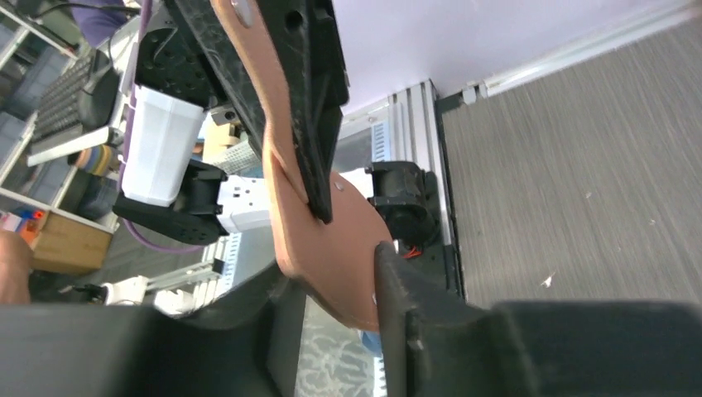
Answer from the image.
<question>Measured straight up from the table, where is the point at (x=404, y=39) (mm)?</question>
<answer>It's 105 mm up.</answer>
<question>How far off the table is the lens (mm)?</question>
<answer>The camera is at 474 mm.</answer>
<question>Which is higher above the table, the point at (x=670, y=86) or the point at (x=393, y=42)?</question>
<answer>The point at (x=393, y=42) is higher.</answer>
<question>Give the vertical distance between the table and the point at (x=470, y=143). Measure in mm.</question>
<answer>Its height is 0 mm.</answer>
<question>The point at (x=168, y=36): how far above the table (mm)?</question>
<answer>It's 419 mm up.</answer>
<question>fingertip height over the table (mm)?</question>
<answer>The drop is 361 mm.</answer>
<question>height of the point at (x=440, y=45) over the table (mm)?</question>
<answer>It's 63 mm up.</answer>
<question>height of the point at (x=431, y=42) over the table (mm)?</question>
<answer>Its height is 75 mm.</answer>
